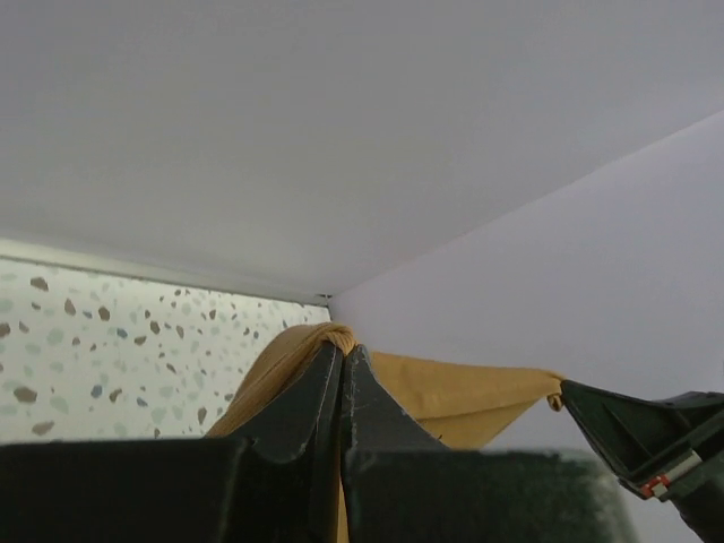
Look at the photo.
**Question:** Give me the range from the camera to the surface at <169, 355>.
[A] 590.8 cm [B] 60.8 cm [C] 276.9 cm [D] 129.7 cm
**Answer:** [B]

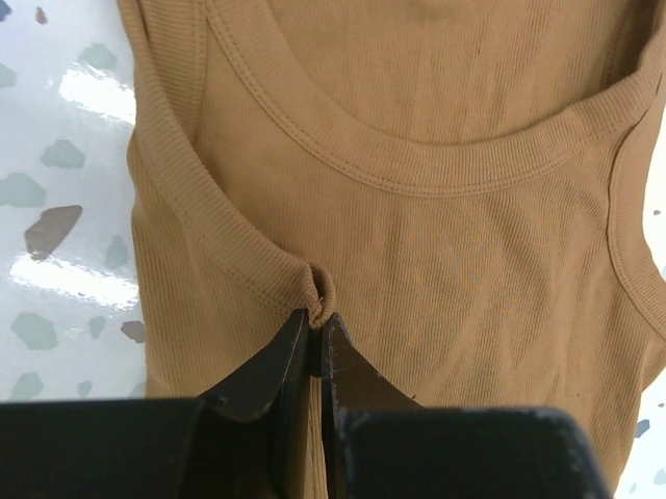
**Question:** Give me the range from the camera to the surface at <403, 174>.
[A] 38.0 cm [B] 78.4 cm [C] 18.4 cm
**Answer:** [C]

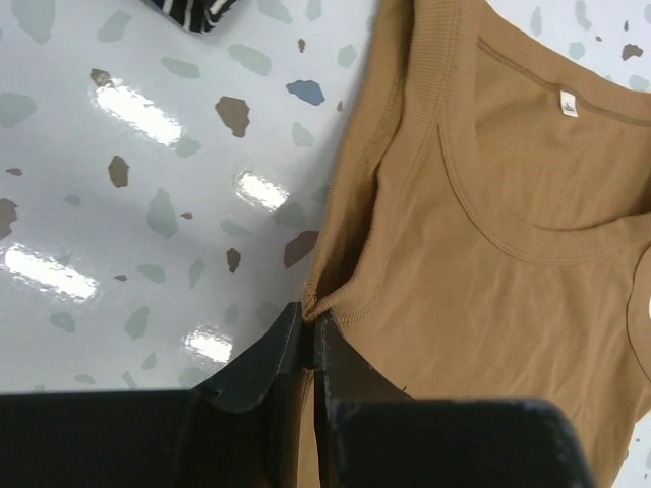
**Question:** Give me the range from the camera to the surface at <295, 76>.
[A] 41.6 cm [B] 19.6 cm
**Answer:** [B]

